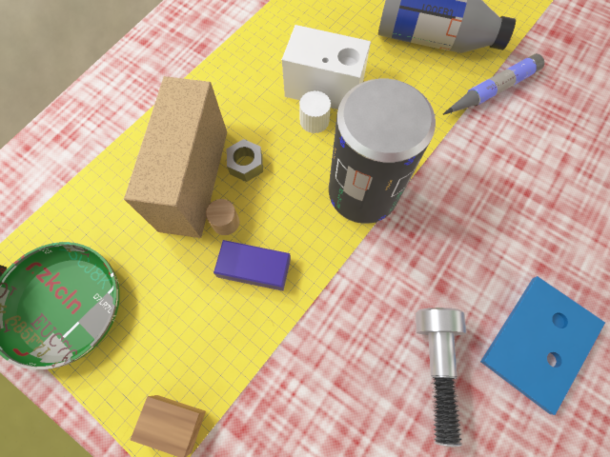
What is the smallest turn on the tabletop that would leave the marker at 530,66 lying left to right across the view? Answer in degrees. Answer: 31 degrees
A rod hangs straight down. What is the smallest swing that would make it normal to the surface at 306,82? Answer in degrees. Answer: 90 degrees
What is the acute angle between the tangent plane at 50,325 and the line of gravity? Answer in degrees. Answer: 90 degrees
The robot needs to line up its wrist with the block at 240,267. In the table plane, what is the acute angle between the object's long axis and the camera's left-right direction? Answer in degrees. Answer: 12 degrees
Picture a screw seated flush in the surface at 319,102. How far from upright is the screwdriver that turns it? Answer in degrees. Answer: 0 degrees
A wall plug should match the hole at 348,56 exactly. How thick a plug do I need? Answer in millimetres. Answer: 21 mm
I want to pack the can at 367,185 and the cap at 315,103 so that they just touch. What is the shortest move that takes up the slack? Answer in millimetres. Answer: 44 mm
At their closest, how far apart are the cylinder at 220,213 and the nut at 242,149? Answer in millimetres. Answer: 32 mm
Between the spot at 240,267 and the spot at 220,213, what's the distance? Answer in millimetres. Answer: 50 mm
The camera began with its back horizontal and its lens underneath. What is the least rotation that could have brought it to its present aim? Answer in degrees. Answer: 20 degrees
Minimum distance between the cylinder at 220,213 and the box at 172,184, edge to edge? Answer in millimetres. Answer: 6 mm
